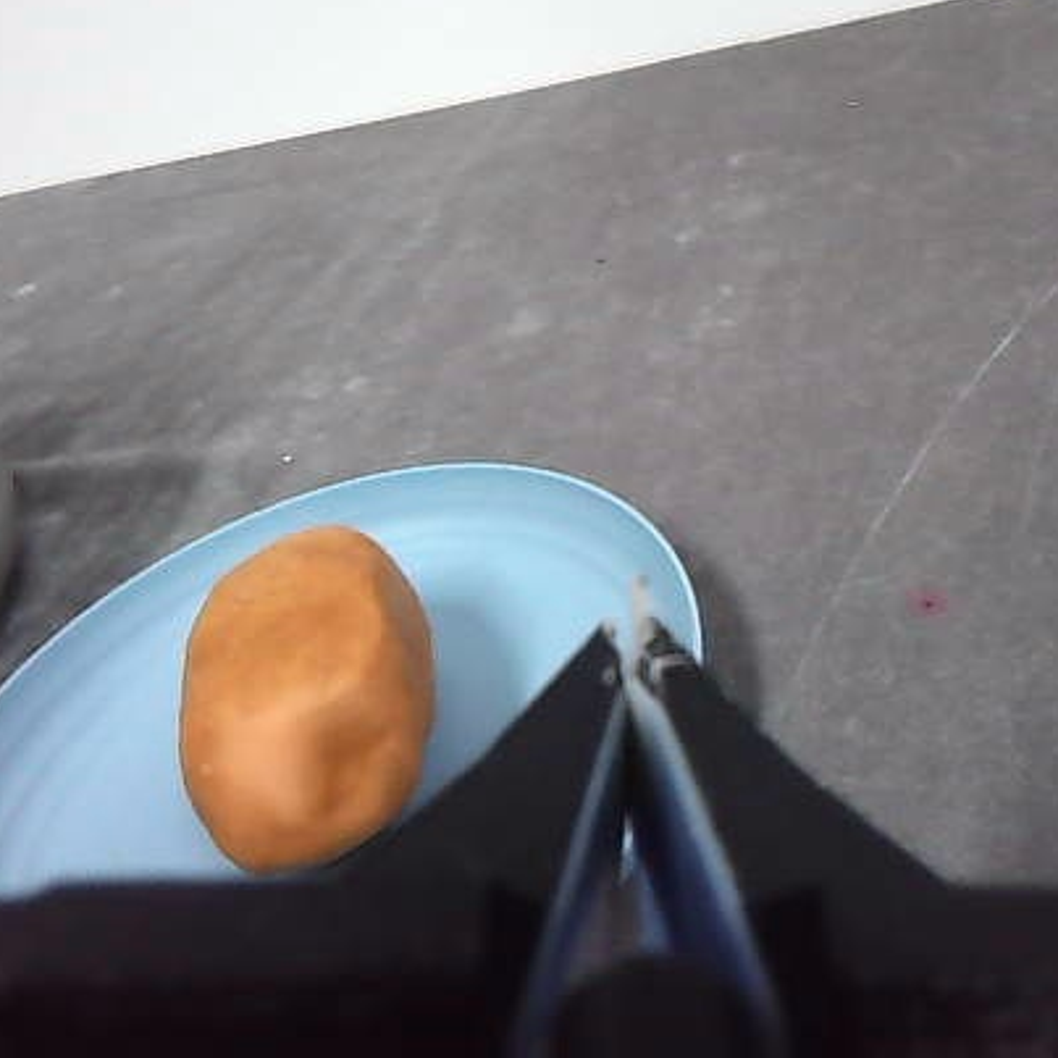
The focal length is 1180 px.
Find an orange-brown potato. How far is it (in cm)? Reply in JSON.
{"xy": [305, 697], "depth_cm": 24.9}
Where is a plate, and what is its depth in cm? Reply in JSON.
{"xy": [53, 788], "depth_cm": 31.2}
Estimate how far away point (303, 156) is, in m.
0.780
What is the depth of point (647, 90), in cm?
71.6
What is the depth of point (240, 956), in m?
0.053
